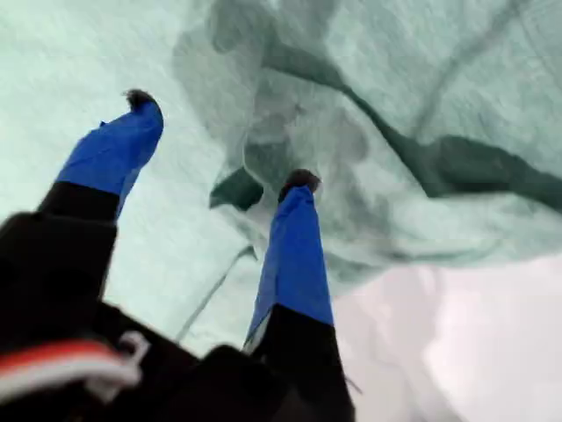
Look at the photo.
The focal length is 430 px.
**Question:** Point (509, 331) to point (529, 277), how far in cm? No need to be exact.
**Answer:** 4 centimeters.

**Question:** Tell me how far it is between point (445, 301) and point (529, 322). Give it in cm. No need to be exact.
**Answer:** 4 centimeters.

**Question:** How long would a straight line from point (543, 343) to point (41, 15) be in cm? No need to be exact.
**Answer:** 28 centimeters.

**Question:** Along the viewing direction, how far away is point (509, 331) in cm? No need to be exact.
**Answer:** 21 centimeters.

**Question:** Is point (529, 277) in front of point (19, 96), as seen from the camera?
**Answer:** Yes.

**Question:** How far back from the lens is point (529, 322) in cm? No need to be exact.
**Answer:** 20 centimeters.

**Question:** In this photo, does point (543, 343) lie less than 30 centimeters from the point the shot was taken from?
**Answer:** Yes.

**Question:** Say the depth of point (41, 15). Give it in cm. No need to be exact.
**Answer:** 20 centimeters.

